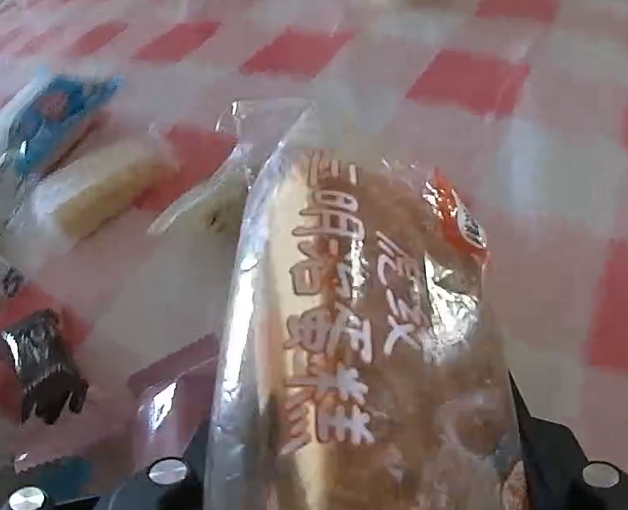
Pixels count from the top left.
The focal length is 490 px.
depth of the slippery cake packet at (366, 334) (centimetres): 8.4
